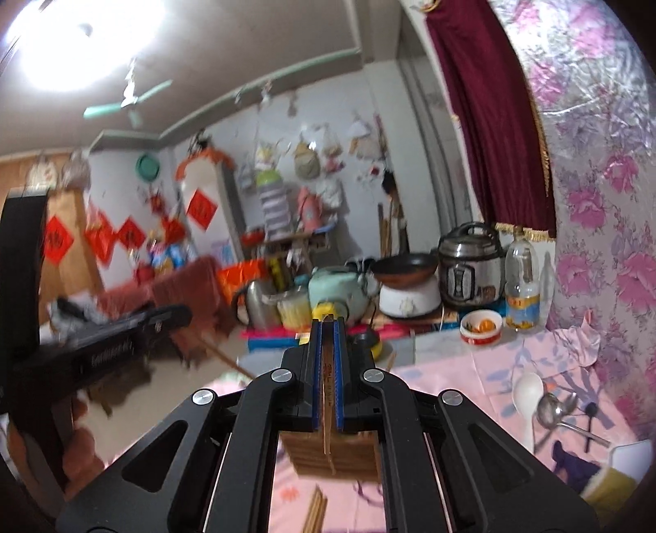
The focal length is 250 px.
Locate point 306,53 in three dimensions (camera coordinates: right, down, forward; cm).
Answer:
(-18.7, -173.4, 156.0)

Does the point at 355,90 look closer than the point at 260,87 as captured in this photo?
No

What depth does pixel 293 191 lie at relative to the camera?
243.5 cm

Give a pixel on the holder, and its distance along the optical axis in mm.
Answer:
(336, 459), 279 mm

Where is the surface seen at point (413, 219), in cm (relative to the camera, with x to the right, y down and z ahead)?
(74.4, -37.7, 212.0)

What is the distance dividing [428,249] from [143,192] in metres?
3.148

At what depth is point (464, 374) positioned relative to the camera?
0.459 m

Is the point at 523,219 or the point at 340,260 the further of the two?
the point at 340,260

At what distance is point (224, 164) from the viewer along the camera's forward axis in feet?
7.640

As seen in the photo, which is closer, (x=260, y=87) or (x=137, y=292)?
(x=137, y=292)

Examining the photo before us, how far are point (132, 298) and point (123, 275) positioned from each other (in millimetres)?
925

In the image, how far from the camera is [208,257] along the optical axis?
2.049 metres

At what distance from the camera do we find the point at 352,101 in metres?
2.076

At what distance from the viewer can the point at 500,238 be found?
0.816 metres

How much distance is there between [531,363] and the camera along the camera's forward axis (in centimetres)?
38.8

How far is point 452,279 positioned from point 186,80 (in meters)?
2.304

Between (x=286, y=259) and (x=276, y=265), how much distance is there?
166 millimetres

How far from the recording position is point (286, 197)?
2.192 metres
